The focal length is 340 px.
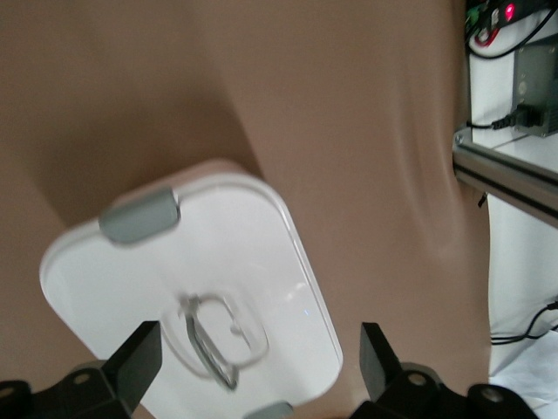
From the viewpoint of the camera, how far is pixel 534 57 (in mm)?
447

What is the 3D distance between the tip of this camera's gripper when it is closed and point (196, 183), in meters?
0.165

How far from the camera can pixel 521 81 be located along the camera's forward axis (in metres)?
0.471

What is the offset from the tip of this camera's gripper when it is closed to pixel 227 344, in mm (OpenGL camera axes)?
(-48, -81, -204)

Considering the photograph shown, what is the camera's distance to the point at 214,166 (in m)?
0.404

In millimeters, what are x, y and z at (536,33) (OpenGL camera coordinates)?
(335, 236, -442)

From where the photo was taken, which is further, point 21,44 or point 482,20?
point 482,20

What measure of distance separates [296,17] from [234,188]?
0.749 feet

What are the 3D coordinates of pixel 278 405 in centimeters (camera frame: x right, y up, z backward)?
(-0.4, -24.4, -42.7)

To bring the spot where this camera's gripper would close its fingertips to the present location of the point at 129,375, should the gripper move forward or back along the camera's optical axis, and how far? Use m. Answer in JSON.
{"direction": "back", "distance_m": 0.045}

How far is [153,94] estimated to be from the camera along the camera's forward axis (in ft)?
1.263

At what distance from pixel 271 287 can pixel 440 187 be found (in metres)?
0.326

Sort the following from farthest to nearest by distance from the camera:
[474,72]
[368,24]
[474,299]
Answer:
[474,299]
[474,72]
[368,24]

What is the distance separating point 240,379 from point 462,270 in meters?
0.439

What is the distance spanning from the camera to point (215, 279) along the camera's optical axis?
0.328m

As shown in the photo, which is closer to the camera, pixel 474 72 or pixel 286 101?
pixel 286 101

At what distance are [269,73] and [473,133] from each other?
0.321m

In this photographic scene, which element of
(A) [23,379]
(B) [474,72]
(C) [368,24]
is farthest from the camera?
(A) [23,379]

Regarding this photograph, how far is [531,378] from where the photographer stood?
801 millimetres

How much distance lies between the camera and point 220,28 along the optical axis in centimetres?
37.0

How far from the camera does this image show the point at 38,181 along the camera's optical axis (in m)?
0.400

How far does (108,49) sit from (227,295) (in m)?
0.289

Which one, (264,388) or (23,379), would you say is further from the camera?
(23,379)

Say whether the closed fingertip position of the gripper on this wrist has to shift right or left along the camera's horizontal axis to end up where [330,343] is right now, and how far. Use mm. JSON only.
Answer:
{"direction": "right", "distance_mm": 67}

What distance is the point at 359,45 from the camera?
1.333 ft

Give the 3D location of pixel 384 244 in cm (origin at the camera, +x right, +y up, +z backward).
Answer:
(16.5, -5.1, -54.4)

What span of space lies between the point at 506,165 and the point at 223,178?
0.350 meters
